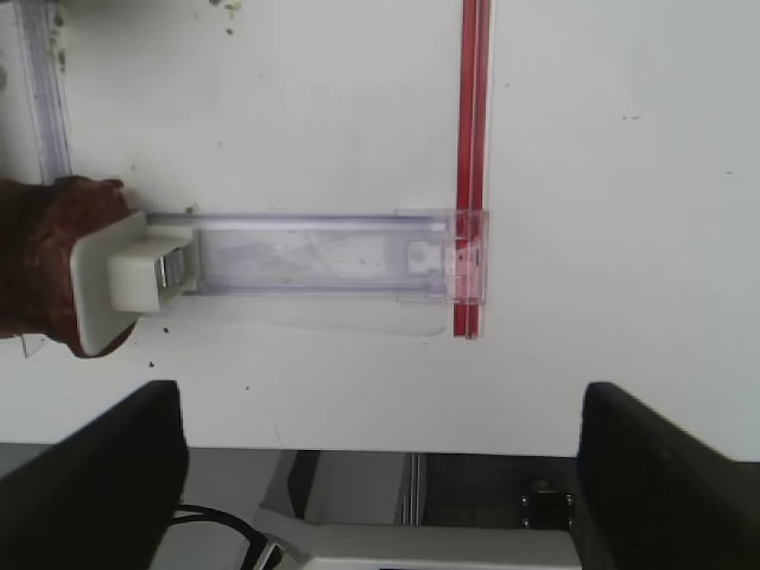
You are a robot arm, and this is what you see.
Relative to the jaws and in their own frame, the meat patties near column 42, row 261 is 10 cm to the left, 1 cm up and 7 cm forward.
